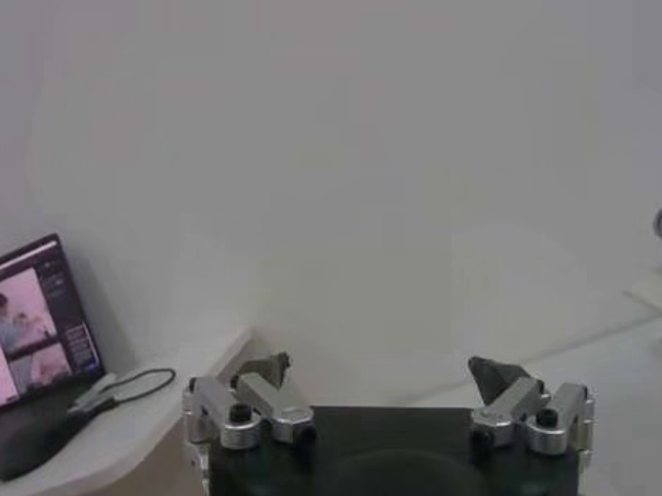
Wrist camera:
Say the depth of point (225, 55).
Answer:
Looks like 682 mm.
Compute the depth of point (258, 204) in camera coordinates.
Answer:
Somewhere near 717 mm.
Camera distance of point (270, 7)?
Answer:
It's roughly 655 mm from the lens.
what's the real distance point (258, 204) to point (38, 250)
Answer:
Straight line: 371 mm.
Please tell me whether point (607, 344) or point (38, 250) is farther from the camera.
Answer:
My answer is point (38, 250).
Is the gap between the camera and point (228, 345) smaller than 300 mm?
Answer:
No
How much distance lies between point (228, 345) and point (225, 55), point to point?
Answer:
Around 422 mm.
